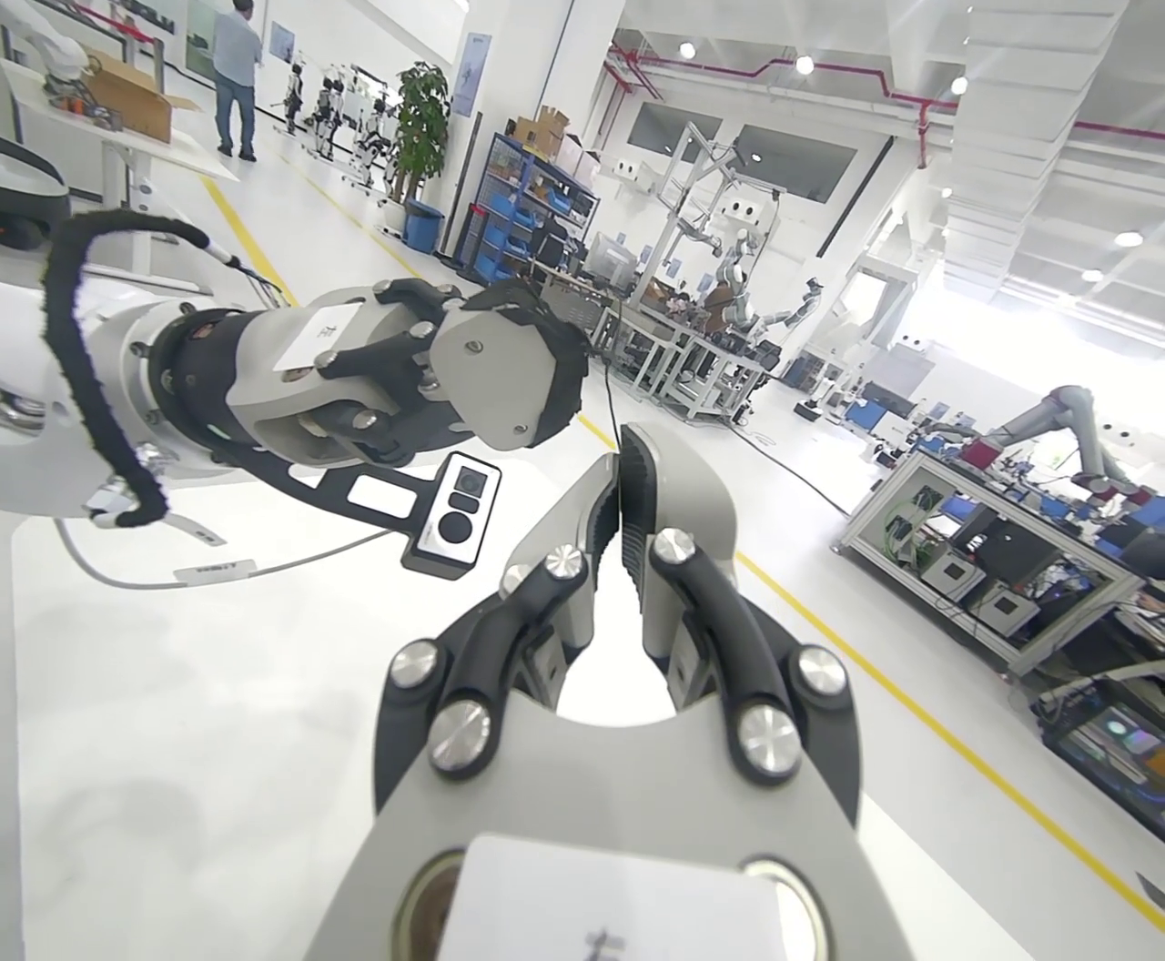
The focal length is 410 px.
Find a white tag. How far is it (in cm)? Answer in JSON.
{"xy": [528, 899], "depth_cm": 4.4}
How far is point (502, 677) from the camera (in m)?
0.07
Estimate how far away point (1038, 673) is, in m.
2.52
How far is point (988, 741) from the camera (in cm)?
188.6
